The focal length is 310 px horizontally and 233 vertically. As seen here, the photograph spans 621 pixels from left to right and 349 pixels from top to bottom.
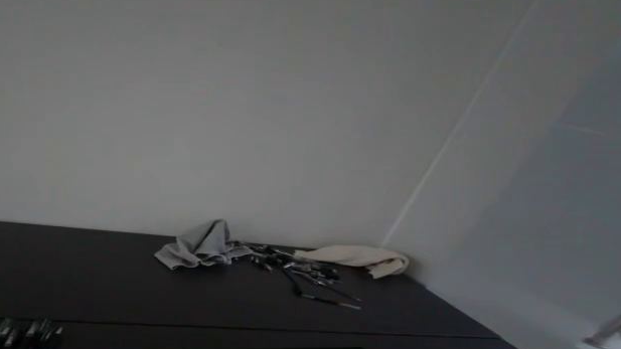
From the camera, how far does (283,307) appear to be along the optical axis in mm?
531

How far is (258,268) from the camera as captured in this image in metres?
0.658

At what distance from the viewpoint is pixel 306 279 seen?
664 mm

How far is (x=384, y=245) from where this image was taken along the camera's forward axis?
1.004m

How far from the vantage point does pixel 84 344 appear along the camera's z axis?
0.279 metres

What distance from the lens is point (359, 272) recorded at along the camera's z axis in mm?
811

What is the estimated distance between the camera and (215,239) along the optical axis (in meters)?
0.675

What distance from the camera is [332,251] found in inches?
34.63

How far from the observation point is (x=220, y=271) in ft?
1.961
